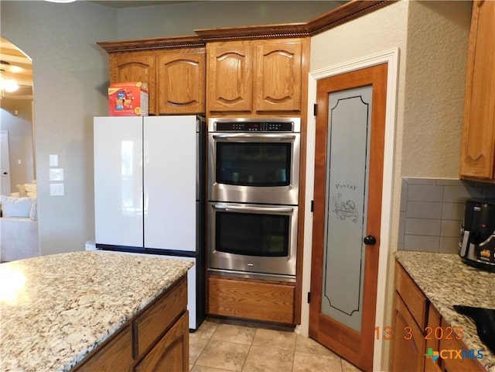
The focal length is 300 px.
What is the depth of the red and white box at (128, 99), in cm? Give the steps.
Opposite edges: (107, 98), (148, 98)
Physical size ≈ 32.9 cm
Apparent size = 148 - 107 = 41 px
Depth = focal length · physical size / apparent size = 300 · 32.9 / 41 = 240.7 cm
